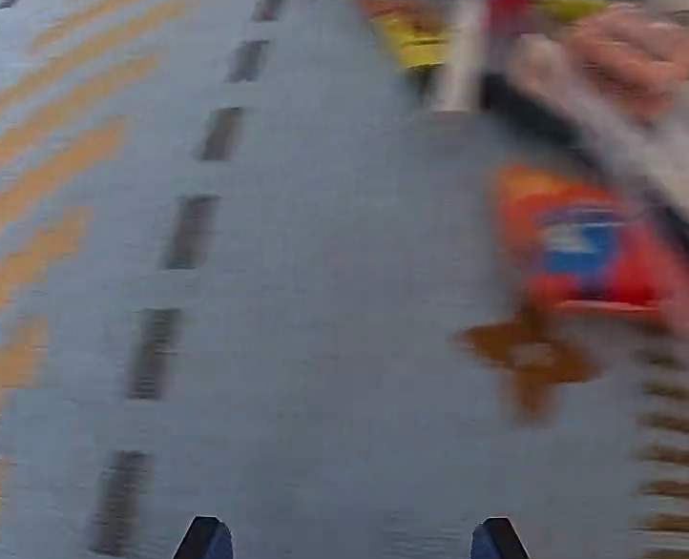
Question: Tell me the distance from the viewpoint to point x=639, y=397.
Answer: 6.2 inches

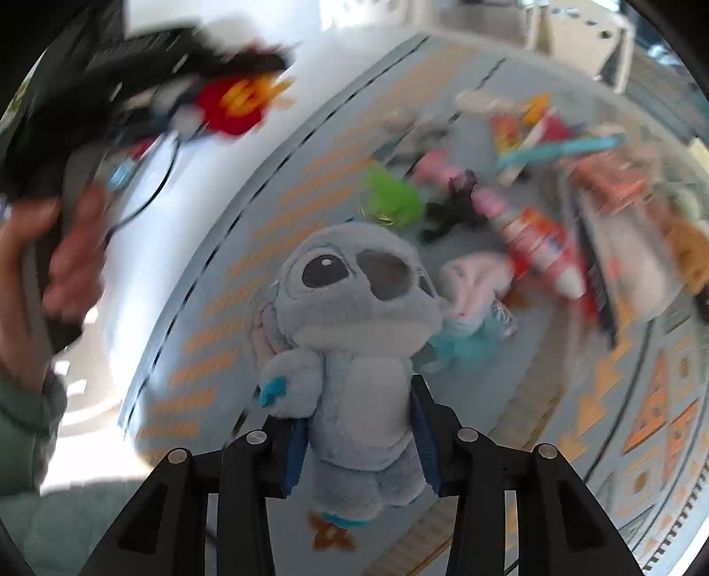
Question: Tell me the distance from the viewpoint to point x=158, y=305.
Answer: 8.9 inches

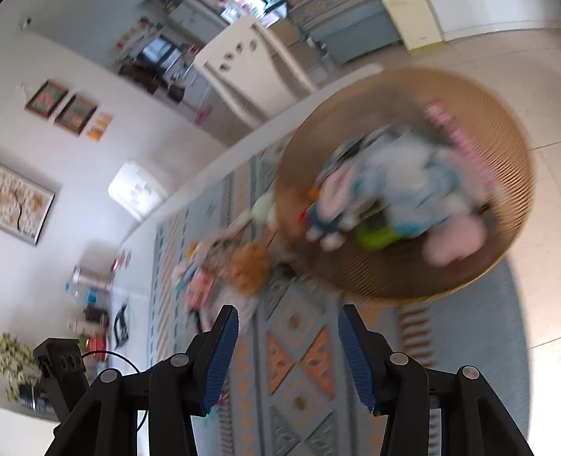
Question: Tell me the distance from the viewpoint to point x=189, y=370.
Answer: 2.8 inches

